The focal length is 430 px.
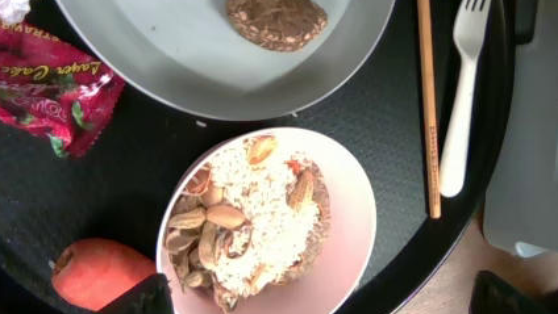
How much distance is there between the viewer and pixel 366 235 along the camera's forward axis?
0.25 metres

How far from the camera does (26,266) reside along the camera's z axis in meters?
0.23

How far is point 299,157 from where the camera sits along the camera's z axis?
25.6cm

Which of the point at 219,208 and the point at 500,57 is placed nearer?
the point at 219,208

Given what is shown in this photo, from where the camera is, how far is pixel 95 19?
20.5 cm

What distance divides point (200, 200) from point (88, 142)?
0.06 meters

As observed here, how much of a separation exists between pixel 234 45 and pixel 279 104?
0.04m

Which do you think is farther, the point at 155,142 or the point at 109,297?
the point at 155,142

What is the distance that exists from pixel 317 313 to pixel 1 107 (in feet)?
0.60

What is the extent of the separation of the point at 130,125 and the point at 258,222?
8.4cm

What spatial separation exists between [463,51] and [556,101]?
0.240 ft

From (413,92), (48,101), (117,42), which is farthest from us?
(413,92)

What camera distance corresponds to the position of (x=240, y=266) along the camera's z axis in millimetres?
233

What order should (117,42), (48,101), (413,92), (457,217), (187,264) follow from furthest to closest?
(457,217)
(413,92)
(187,264)
(117,42)
(48,101)

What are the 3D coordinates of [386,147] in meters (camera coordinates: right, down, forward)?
(0.075, -0.006, 0.293)

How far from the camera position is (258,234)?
0.24 meters

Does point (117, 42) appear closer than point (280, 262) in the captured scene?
Yes

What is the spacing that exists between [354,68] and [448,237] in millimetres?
157

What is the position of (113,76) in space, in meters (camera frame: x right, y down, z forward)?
(-0.080, -0.039, 0.217)

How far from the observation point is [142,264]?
0.23 m

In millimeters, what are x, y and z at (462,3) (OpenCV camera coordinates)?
(129, -108, 284)

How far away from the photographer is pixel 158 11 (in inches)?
8.70

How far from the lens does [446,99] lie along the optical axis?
30.3 cm
